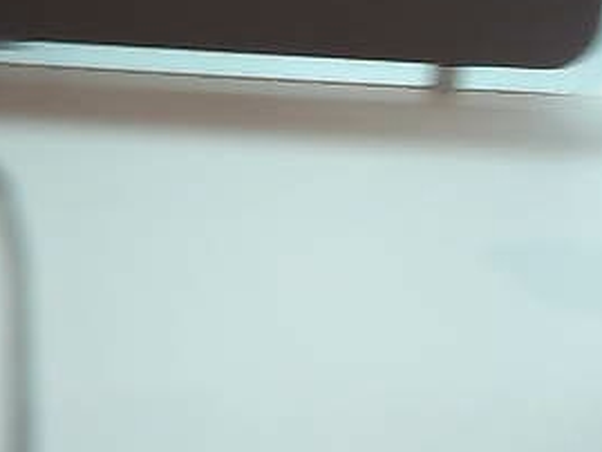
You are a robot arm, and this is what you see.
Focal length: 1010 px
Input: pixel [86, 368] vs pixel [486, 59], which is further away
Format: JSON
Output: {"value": "pixel [486, 59]"}
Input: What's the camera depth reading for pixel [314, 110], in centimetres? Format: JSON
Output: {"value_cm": 68.1}
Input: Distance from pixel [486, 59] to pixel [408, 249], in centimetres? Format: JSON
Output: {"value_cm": 23.8}
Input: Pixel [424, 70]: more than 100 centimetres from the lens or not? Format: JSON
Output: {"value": false}
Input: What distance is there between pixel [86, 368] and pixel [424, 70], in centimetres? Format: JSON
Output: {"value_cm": 40.4}
